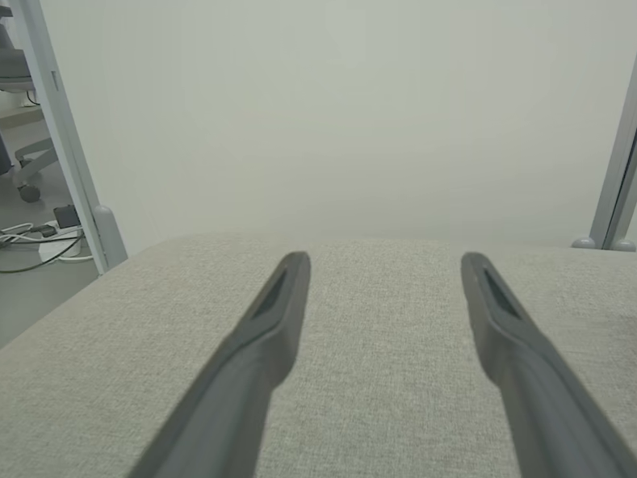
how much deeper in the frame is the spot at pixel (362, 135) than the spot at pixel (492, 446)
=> around 48 cm
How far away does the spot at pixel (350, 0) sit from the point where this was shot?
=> around 59 cm
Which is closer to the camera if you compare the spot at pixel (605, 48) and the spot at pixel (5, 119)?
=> the spot at pixel (605, 48)
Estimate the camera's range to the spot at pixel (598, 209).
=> around 61 cm
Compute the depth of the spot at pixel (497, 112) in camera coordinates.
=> around 59 cm
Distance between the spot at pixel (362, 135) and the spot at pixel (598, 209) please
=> around 43 cm
